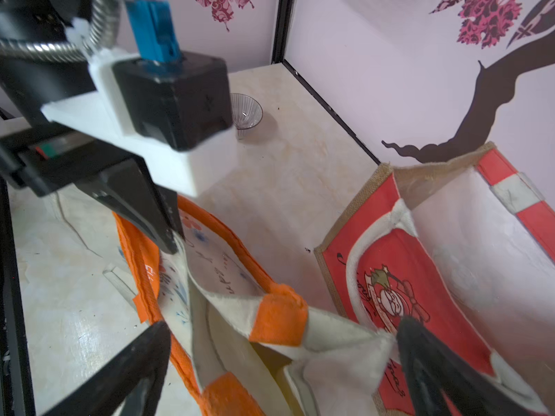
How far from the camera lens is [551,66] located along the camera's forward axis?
0.33m

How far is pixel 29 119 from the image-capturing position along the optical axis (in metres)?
0.13

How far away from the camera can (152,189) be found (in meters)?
0.16

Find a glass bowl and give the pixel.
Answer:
[246,113]

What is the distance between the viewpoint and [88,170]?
0.13 m

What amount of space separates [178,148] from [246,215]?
1.265ft

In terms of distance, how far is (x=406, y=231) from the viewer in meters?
0.23

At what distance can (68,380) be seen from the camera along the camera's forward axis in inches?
12.33

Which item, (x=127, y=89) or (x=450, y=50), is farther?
(x=450, y=50)

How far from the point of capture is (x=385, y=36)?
1.636 ft

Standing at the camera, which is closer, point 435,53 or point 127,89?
point 127,89

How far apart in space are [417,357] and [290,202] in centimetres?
41.2

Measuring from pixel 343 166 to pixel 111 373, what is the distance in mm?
558

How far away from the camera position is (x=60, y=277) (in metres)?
0.37

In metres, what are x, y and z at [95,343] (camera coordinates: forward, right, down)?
(0.336, -0.251, 0.174)

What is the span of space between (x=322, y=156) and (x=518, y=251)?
387 millimetres

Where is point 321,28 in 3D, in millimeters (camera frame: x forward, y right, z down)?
(621, 122, -458)

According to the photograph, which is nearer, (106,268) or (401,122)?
(106,268)
